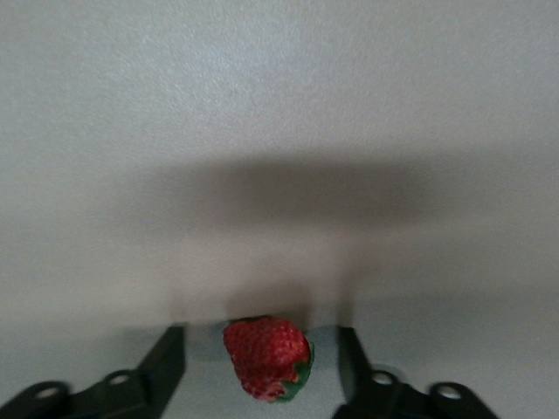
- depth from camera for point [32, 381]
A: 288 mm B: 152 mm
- B
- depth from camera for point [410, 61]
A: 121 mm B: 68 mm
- A
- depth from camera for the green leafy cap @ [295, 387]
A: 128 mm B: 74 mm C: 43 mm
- A
